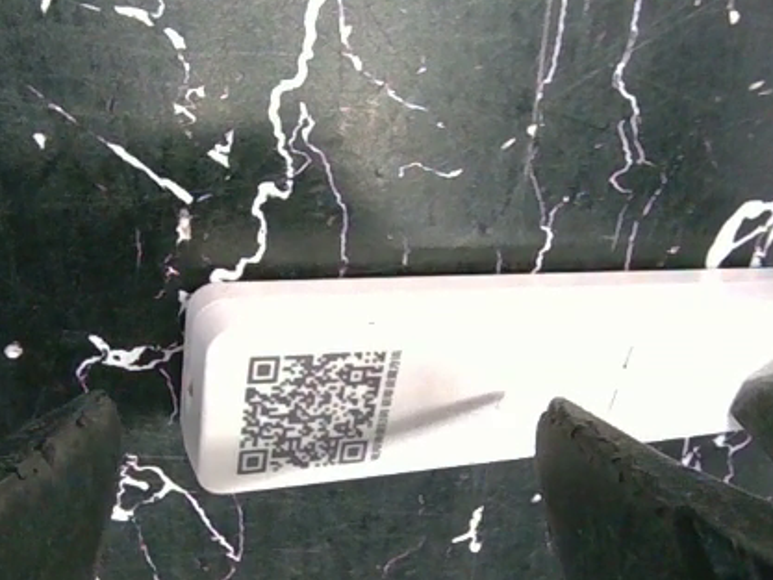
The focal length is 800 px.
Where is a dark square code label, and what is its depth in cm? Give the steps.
Location: (316, 408)
Edge pixels: (244, 414), (388, 410)
Size in pixels = sqrt((388 - 244)^2 + (414 - 410)^2) = 144 px
Real size ≈ 2.7 cm
Depth = focal length * real size / size in pixels = 800 * 2.7 / 144 = 15.0 cm
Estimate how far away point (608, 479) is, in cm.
11.0
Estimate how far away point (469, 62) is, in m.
0.145
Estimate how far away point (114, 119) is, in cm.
13.0
